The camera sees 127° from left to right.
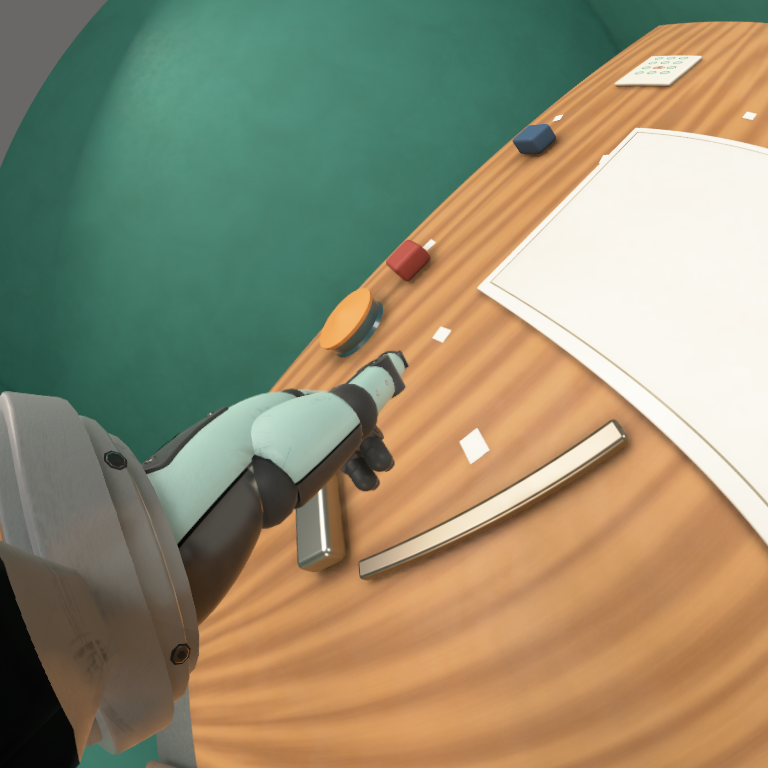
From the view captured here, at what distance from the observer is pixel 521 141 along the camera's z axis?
0.389 m

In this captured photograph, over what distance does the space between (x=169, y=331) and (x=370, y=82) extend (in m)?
2.033

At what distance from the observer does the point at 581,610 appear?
137 millimetres

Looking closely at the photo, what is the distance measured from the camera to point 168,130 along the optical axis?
1.328 m

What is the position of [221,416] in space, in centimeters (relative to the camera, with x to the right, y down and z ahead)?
(-4.2, 0.9, 8.3)

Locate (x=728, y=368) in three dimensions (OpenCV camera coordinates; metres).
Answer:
(0.203, -0.009, 0.131)

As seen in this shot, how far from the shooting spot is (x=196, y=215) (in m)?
1.671

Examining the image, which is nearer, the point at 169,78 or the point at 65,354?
the point at 169,78

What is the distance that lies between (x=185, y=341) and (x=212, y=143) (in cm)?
129.3

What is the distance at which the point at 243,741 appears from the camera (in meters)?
0.215

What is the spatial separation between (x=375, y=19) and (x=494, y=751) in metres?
2.644

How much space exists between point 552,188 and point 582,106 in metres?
0.266

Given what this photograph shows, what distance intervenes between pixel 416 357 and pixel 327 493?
164mm

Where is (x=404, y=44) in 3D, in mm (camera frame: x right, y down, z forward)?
(124, -2059, 1372)

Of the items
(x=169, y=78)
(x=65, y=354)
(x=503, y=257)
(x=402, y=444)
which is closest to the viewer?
(x=402, y=444)

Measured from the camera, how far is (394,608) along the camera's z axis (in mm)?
219

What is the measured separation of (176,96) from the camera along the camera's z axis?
1.223 metres

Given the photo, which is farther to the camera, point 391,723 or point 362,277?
point 362,277

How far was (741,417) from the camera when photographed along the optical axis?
0.116m

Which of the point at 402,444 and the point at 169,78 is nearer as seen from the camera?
the point at 402,444

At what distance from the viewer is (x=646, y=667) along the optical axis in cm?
9.3

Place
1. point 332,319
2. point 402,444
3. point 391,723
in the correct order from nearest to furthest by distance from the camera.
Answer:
point 391,723 < point 402,444 < point 332,319
